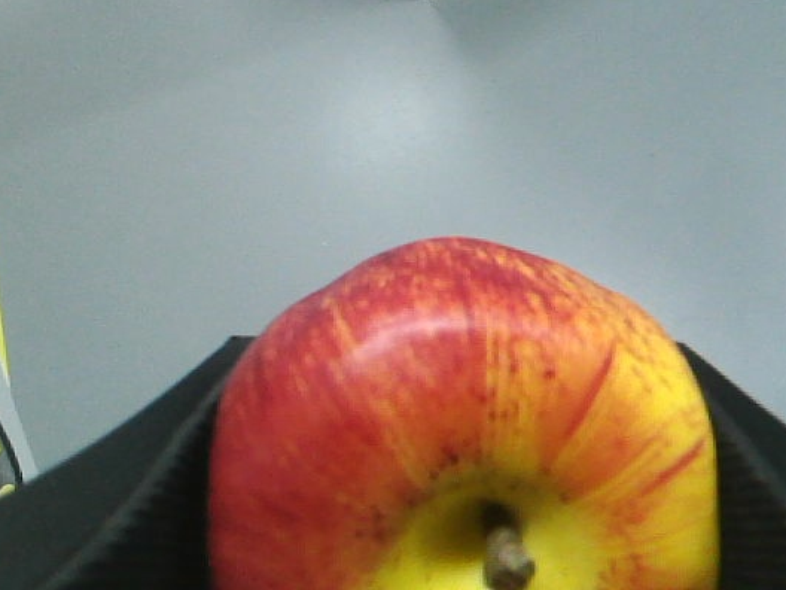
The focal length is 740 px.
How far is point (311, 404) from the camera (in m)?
0.09
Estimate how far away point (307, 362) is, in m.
0.09
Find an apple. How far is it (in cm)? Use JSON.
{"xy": [463, 397], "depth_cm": 8.9}
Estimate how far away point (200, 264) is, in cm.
136.8
